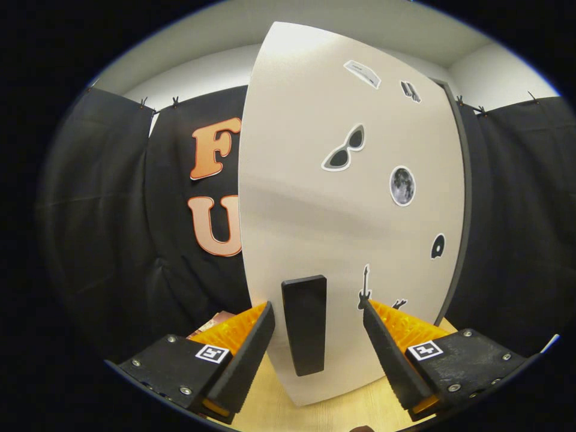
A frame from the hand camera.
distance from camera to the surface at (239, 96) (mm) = 758
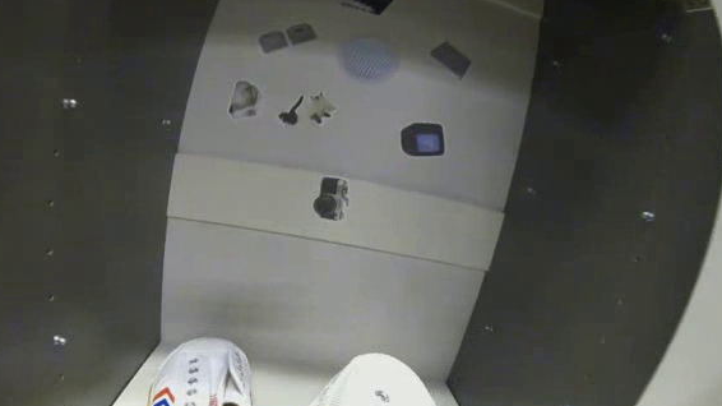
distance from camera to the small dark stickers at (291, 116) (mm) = 408
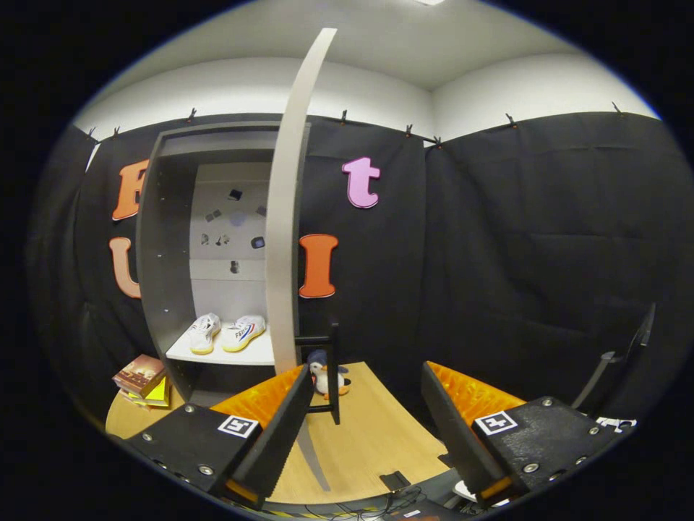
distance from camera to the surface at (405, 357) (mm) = 1177
